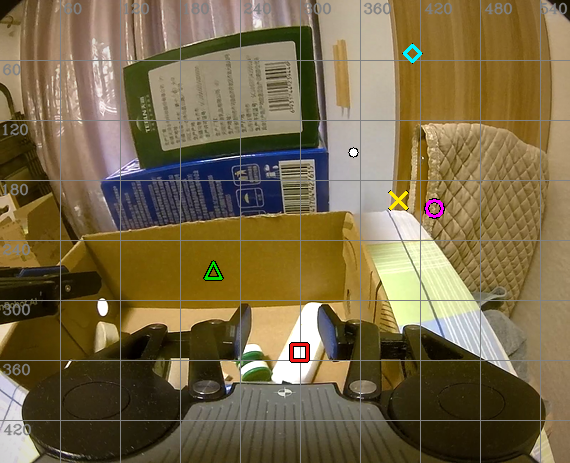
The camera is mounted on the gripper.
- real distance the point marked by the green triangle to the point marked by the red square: 0.133 metres
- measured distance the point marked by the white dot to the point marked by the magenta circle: 0.386 metres
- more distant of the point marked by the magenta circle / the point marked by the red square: The point marked by the magenta circle
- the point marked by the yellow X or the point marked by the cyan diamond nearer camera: The point marked by the cyan diamond
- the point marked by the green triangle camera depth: 0.301 metres
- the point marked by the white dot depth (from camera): 0.756 metres
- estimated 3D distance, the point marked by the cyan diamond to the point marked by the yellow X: 0.301 metres
